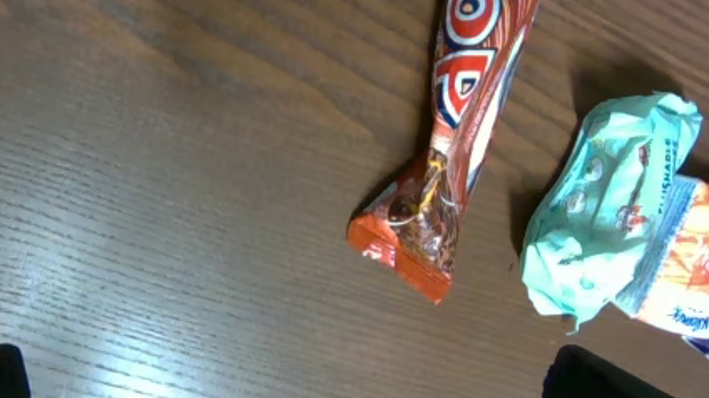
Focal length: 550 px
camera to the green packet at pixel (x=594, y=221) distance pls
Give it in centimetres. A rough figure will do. 24 centimetres.
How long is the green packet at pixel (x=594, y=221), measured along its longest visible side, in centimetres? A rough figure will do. 11 centimetres.
